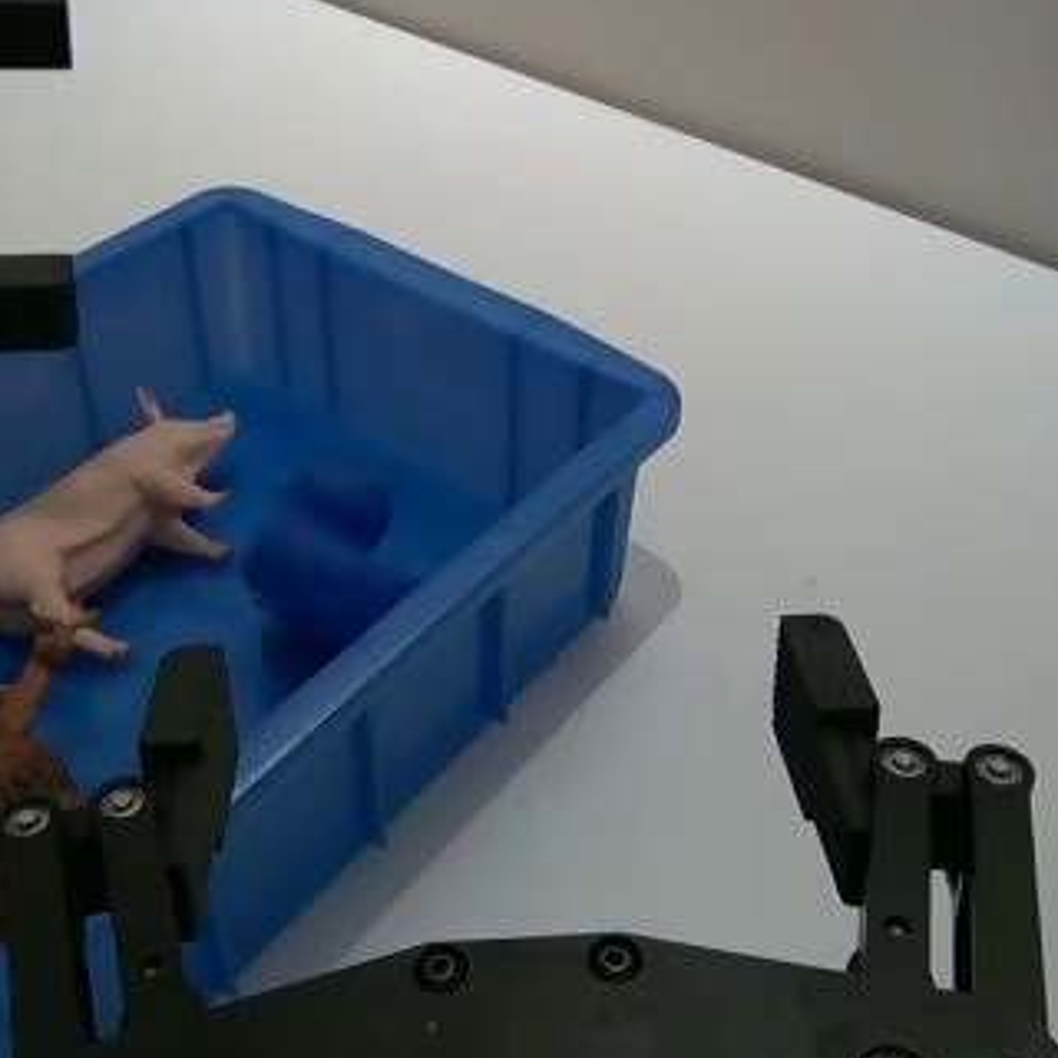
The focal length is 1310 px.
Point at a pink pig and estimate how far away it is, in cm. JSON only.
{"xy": [64, 540], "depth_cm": 34.8}
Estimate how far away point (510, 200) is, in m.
0.560
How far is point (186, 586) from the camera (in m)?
0.370
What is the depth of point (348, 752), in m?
0.276
